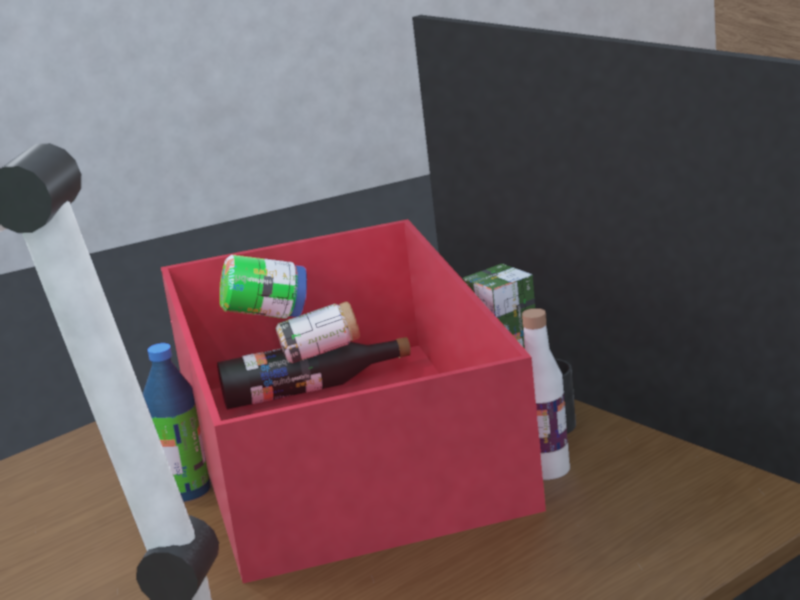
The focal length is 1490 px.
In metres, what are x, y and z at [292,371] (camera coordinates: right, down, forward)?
(-0.166, 0.110, 2.290)

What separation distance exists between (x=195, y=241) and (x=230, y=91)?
1.824 feet

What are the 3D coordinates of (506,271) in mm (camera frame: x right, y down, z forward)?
(153, -41, 2131)

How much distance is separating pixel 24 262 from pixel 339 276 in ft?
10.279

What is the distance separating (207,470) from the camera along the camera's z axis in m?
2.081

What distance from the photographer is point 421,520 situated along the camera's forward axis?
74.07 inches

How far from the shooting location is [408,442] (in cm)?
183.9

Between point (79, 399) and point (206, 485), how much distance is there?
2.178 meters

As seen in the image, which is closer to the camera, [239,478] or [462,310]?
[239,478]

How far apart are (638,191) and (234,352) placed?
0.687 m

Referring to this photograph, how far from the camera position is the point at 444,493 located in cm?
187.7

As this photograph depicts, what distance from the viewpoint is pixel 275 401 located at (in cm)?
232.1

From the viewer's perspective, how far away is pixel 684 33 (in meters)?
5.994

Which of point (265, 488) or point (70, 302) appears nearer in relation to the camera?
point (70, 302)

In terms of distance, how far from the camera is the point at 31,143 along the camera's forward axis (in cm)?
514.1

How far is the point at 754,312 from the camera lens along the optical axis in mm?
2179

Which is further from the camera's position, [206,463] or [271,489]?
[206,463]
